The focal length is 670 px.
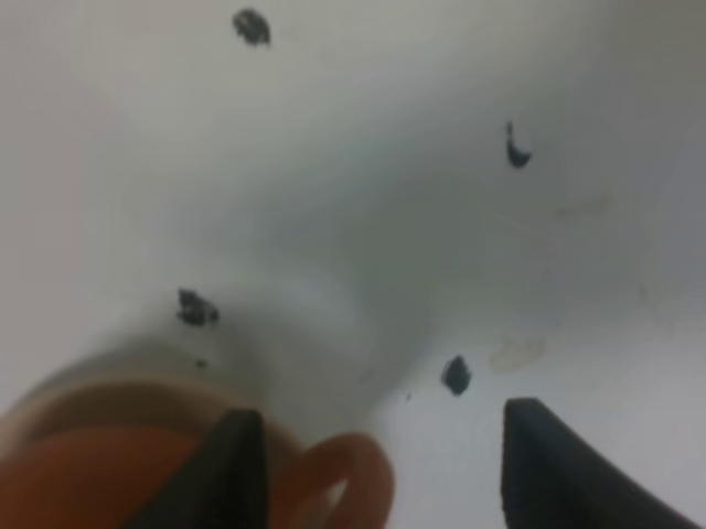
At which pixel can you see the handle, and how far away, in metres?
(355, 476), 0.178 metres

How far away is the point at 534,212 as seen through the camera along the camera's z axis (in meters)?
0.175

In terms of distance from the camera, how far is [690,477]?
18.3 centimetres

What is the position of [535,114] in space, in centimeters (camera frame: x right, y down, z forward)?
(4.6, -3.9, 17.3)

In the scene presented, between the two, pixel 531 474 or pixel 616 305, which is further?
pixel 616 305

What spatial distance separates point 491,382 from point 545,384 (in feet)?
0.047

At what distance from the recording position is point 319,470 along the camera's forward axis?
0.176m

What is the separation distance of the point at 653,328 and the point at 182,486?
0.443ft

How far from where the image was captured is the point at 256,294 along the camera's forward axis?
174mm

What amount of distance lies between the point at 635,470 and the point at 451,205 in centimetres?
8.7

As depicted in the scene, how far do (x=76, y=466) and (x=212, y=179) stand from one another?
7.6 centimetres

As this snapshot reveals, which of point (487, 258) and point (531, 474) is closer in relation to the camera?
point (531, 474)

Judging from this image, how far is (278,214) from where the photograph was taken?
17.3 centimetres

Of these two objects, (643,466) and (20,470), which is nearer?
(20,470)

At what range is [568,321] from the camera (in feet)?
0.584

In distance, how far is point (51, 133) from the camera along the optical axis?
16.9cm

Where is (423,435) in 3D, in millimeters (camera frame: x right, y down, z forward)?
(18, 45, 179)

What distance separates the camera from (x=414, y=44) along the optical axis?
6.72 inches
